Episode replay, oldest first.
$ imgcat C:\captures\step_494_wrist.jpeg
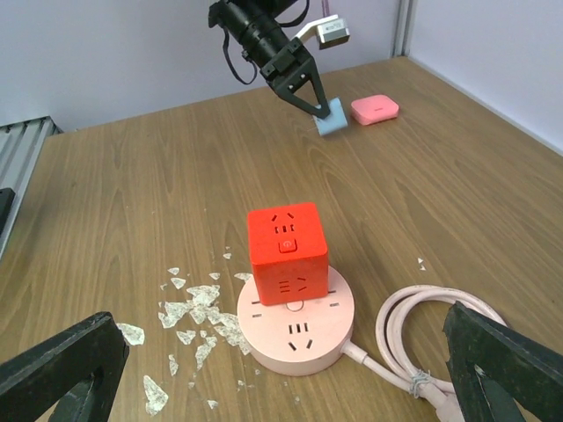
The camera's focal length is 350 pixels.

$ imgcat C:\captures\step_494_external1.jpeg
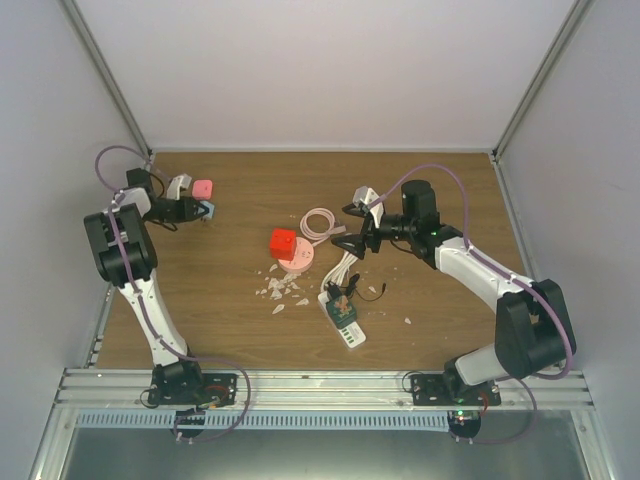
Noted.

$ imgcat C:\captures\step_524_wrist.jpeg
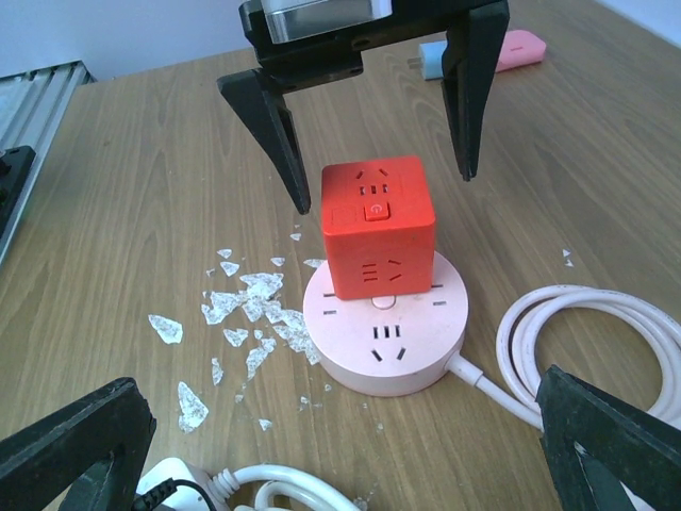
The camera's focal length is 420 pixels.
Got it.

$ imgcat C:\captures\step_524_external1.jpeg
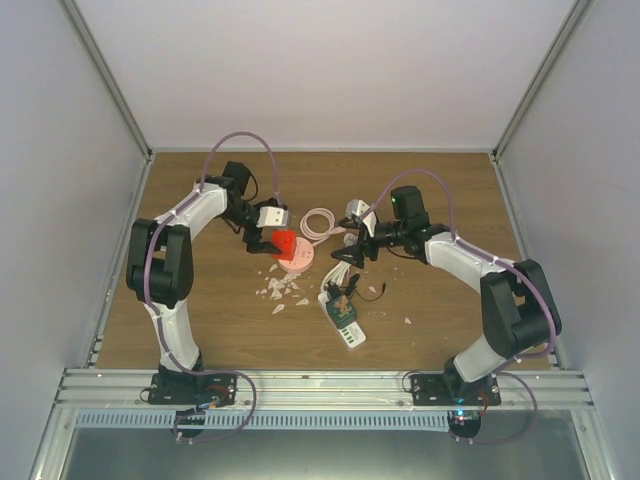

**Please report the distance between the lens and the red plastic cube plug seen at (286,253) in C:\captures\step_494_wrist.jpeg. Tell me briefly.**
It's roughly 257 millimeters from the lens.

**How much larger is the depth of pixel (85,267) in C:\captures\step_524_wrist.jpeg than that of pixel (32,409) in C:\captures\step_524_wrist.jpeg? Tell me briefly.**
Approximately 75 millimeters.

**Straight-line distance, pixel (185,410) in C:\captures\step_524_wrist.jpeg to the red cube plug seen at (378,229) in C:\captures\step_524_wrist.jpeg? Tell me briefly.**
Best guess: 164 millimeters.

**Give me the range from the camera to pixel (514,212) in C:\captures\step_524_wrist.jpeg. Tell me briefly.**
Close to 326 millimeters.

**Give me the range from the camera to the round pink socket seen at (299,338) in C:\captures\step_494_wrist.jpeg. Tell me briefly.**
Close to 272 millimeters.

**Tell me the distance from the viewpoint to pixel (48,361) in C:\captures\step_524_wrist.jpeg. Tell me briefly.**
Depth: 289 millimeters.

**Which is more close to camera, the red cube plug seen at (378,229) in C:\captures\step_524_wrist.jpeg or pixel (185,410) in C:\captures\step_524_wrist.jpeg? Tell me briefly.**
The red cube plug seen at (378,229) in C:\captures\step_524_wrist.jpeg.

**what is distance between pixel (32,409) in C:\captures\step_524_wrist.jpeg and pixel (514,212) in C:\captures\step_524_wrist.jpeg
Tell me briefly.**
That's roughly 367 millimeters.

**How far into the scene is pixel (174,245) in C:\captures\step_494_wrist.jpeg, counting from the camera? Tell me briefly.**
392 millimeters from the camera.

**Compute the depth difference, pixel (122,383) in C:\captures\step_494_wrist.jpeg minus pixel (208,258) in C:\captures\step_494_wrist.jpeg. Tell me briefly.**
Looks like -88 millimeters.

